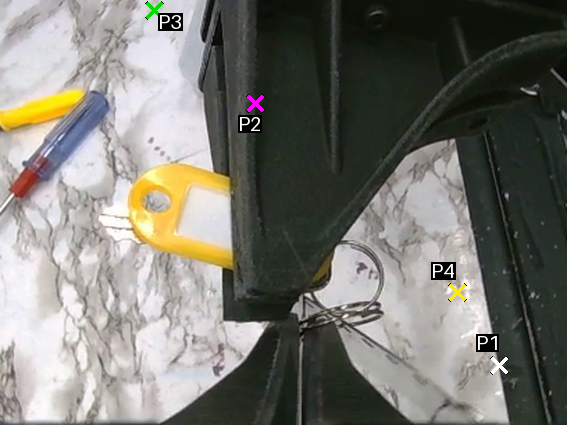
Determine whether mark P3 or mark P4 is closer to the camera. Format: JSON {"value": "mark P4"}
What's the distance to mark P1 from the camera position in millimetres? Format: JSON {"value_mm": 382}
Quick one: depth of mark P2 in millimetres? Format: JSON {"value_mm": 127}
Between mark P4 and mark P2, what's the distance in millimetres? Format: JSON {"value_mm": 328}
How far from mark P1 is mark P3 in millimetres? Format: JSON {"value_mm": 484}
